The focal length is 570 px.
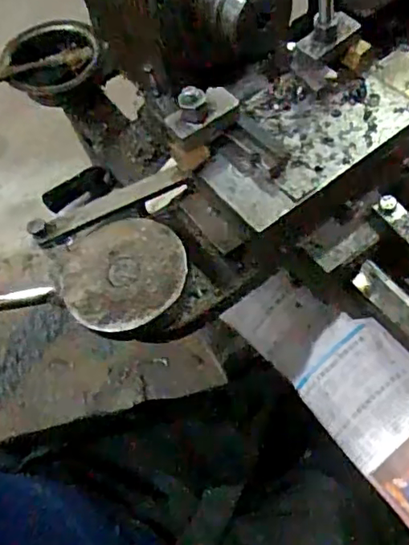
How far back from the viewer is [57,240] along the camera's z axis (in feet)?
1.58

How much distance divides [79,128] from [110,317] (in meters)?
0.45

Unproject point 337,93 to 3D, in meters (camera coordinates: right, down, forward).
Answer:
(0.111, -0.149, 0.466)

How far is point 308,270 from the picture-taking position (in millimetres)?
470

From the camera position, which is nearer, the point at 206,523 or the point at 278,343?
the point at 206,523

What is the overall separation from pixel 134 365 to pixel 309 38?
113.3cm

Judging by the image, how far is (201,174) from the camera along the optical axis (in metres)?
0.45

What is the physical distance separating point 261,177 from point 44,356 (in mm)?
1211

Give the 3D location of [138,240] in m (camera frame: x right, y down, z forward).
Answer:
(-0.051, -0.025, 0.463)

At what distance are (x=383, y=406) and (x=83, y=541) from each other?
0.29 meters

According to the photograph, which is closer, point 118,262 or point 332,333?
point 118,262

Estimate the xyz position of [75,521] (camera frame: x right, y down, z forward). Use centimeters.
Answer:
(-10.9, 21.3, 49.4)

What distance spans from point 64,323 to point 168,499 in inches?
41.46

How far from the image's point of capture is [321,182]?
1.407 ft

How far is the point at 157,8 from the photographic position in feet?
2.02

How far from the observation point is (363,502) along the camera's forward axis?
20.56 inches

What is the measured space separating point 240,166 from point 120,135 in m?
0.37

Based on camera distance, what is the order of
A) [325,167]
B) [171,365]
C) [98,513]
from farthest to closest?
[171,365] → [98,513] → [325,167]

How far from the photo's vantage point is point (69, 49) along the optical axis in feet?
2.73

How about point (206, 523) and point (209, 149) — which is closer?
point (209, 149)

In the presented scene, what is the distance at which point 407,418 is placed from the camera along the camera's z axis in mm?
490

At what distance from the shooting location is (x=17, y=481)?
1.649ft

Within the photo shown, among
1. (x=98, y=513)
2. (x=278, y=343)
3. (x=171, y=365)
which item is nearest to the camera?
(x=98, y=513)
